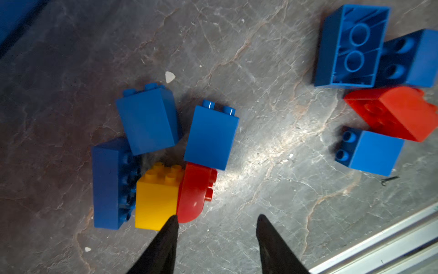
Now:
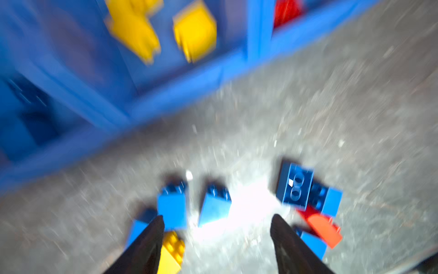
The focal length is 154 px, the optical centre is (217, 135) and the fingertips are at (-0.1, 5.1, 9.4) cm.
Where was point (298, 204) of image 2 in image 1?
[357, 83]
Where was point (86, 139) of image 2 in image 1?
out of view
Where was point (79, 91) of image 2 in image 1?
out of view
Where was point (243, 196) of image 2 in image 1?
[259, 98]
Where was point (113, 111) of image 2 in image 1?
out of view
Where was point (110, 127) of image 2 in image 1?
out of view
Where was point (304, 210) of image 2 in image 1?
[371, 87]
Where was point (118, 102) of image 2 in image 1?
out of view
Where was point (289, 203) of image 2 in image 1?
[341, 85]
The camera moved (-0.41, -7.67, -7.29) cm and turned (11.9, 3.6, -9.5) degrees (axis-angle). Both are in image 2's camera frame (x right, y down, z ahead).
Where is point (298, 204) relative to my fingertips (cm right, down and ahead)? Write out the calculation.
Match in image 1: (357, 83)
Lens distortion: small, but non-square pixels can throw off triangulation
Depth ≈ 19.4 cm
Right of the camera ≈ 10.2 cm
Down from the camera ≈ 8.1 cm
From the fingertips = (right, down, depth) − fingertips = (10.2, 8.1, 19.4) − (-0.1, 5.1, 9.4) = (10.3, 3.0, 10.0) cm
Is that point where the fingertips would close? no
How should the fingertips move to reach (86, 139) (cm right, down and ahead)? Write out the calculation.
Match in image 1: out of view, so can't triangulate
Depth ≈ 14.9 cm
Right of the camera = (x − centre x) × depth / focal length = (86 − 217) × 14.9 / 154 = -12.7 cm
Down from the camera = (y − centre y) × depth / focal length = (139 − 135) × 14.9 / 154 = 0.4 cm
From the fingertips = (right, down, depth) − fingertips = (-12.7, 0.4, 14.9) − (-0.1, 5.1, 9.4) = (-12.6, -4.7, 5.5) cm
Is that point where the fingertips would close? no
